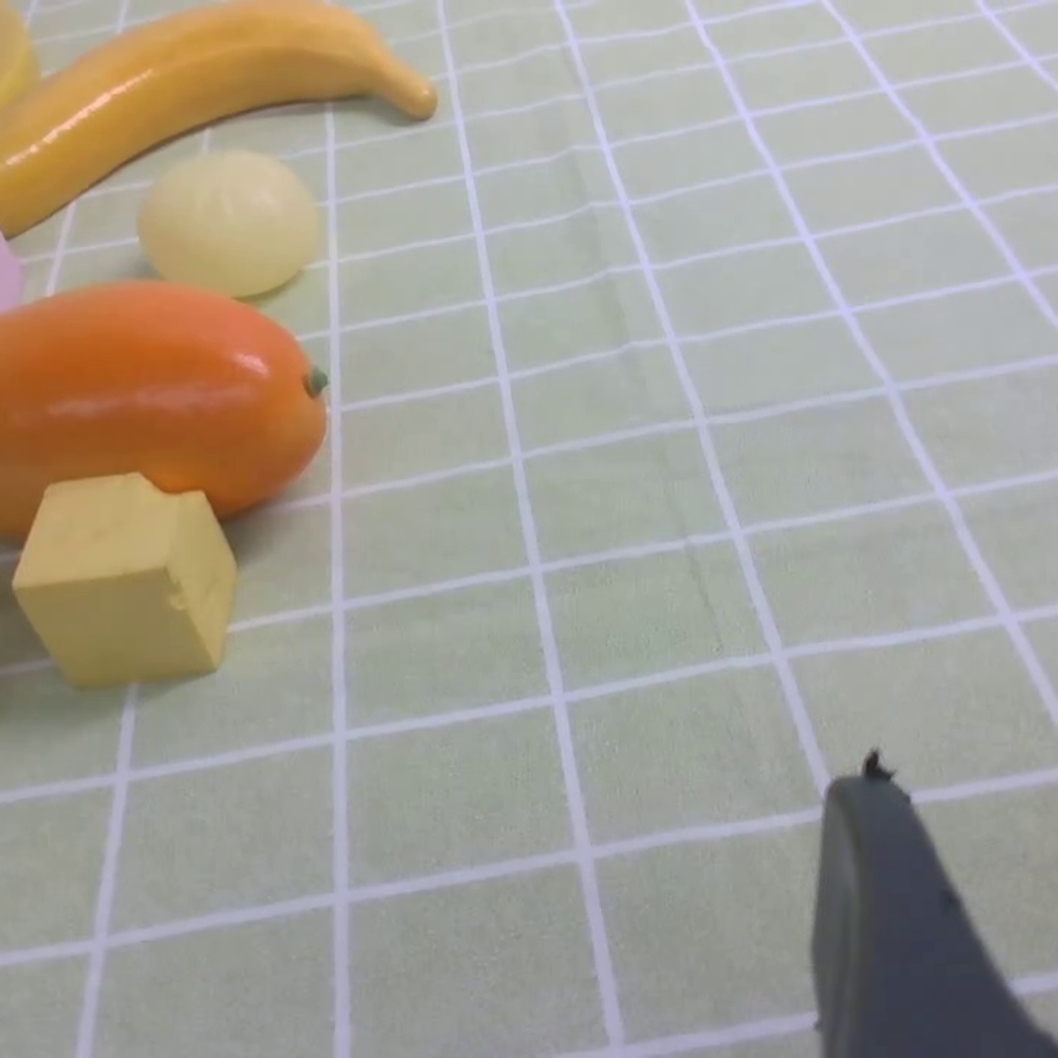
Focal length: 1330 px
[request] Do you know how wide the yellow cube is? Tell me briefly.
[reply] About 52 mm across.
